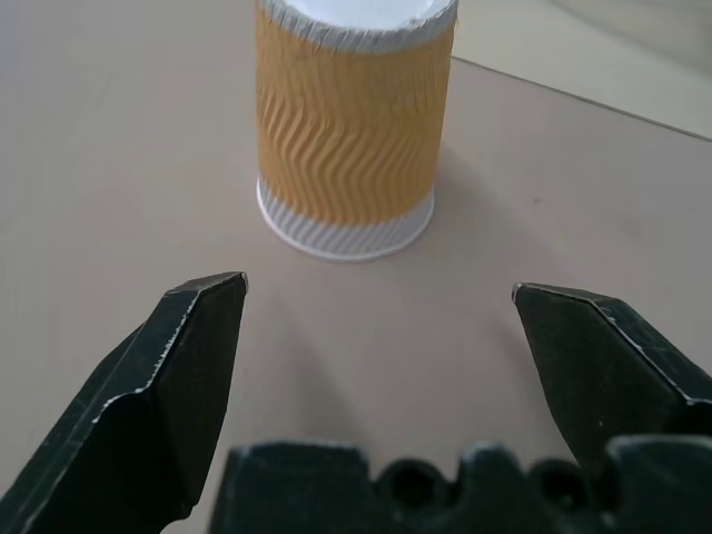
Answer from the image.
For pixel [336, 75] versus pixel [614, 403], closer to the camera is pixel [614, 403].
Looking at pixel [215, 289] and pixel [386, 198], the camera sits closer to pixel [215, 289].
The straight-line distance between pixel [215, 289] and pixel [614, 403] is 70 mm.
The estimated depth of pixel [594, 376] from the camera is 73 mm.
Between pixel [299, 243] and pixel [593, 372], the one more in the foreground is pixel [593, 372].
